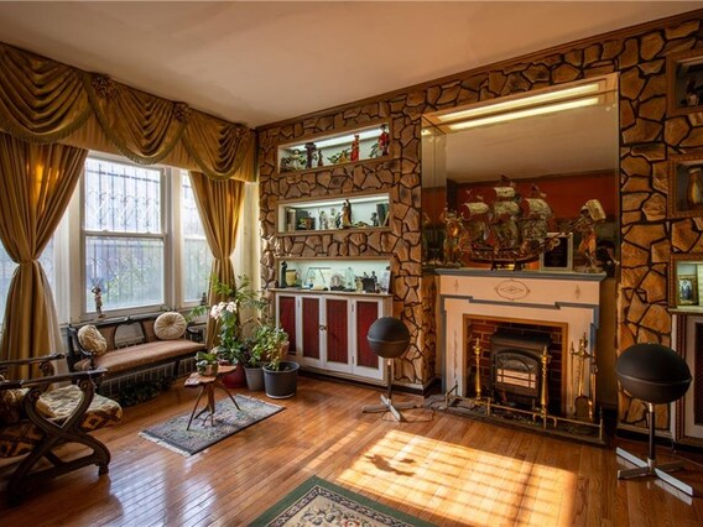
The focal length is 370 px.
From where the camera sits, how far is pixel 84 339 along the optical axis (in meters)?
3.21

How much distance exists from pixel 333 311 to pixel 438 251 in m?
1.32

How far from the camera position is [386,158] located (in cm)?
394

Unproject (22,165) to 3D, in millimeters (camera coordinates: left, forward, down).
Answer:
(2733, 2982, -818)

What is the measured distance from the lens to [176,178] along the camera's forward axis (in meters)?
4.44

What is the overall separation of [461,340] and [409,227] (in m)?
1.23

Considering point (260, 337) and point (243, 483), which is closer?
point (243, 483)

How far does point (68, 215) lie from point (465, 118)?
13.2 feet

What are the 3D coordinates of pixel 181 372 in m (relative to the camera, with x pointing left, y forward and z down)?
(2.02, 4.32, 1.29)

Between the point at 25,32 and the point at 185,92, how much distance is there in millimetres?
1284

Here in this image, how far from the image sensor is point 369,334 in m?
3.33

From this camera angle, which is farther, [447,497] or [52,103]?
[52,103]

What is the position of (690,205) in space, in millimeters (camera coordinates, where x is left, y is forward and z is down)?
(-2447, 2820, -418)

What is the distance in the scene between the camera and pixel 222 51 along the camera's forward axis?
298 cm

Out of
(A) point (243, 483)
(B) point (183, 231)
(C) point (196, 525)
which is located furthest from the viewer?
(B) point (183, 231)

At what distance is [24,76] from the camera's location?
282cm

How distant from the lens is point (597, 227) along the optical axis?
10.5ft

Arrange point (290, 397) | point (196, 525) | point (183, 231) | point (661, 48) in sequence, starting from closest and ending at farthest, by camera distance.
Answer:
point (196, 525)
point (661, 48)
point (290, 397)
point (183, 231)

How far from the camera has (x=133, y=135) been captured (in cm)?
352

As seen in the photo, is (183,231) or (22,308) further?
(183,231)

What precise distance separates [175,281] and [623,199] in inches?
178

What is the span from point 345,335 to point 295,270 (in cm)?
115

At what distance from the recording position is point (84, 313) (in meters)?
3.60
